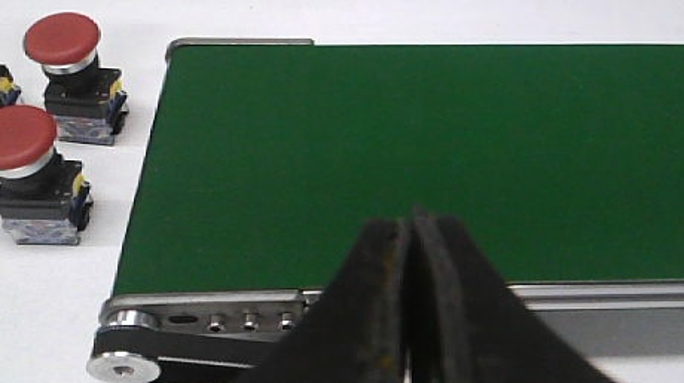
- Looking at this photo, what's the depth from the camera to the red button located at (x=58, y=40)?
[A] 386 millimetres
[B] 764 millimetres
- A
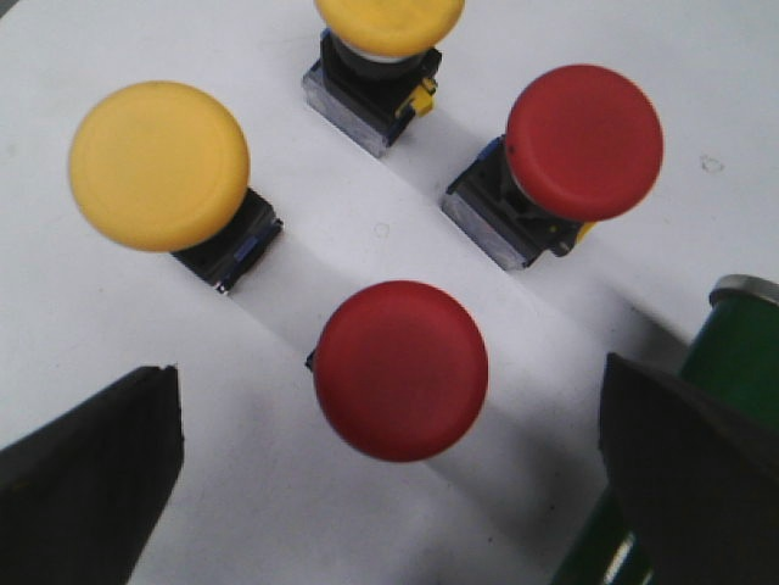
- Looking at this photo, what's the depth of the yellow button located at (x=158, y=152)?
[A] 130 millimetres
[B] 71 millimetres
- A
